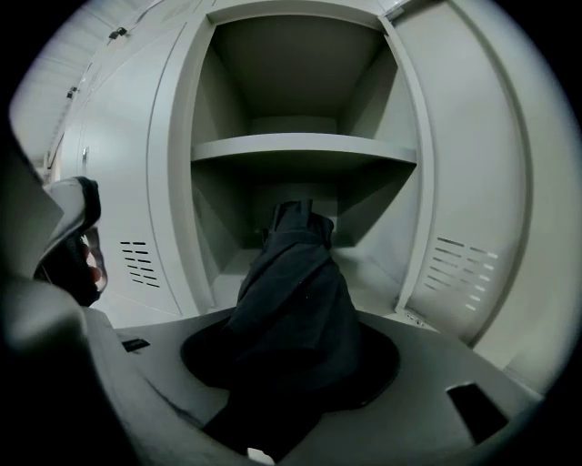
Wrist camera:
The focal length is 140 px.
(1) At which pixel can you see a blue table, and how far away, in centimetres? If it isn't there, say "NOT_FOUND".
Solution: NOT_FOUND
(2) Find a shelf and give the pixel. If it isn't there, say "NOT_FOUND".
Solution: (305,146)
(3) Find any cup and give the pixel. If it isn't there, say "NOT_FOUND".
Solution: NOT_FOUND
